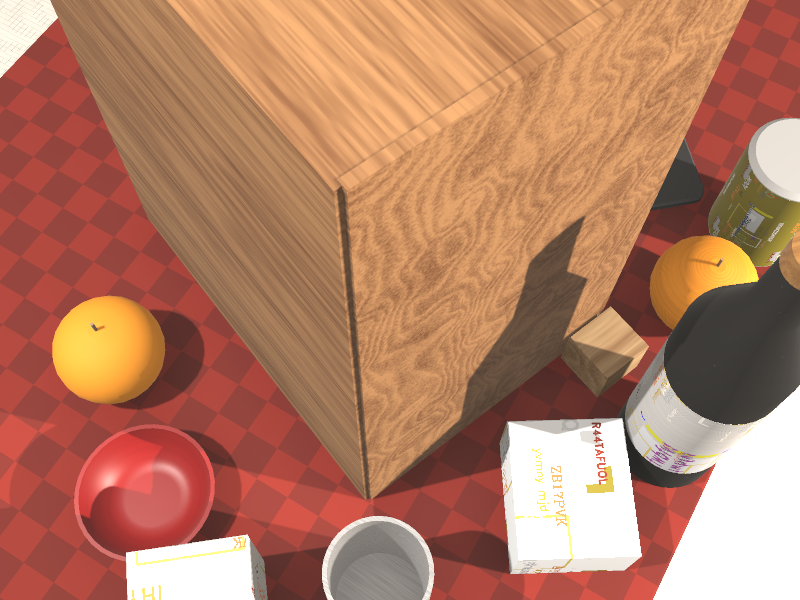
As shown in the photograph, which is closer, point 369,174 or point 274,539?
point 369,174

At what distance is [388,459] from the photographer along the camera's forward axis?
65.6 centimetres

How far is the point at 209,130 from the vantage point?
430mm

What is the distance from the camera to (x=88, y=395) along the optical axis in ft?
2.301

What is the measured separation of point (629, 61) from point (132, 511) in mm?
489

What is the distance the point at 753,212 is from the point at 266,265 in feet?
1.357

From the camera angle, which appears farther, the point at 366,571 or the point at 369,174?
the point at 366,571

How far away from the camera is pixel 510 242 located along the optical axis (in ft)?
1.572

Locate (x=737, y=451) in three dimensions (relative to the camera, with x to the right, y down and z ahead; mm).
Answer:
(514, 231, 1486)

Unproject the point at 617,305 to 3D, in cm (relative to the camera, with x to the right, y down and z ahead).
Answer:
(17.5, 0.4, 78.4)

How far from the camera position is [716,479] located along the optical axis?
1.467 m

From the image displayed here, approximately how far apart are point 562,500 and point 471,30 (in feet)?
1.290

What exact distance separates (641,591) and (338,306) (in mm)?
390

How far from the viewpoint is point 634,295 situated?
78.8 cm

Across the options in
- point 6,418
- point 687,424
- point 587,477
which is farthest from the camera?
point 6,418

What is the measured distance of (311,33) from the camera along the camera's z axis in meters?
0.356

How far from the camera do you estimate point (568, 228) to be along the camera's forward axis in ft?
1.721
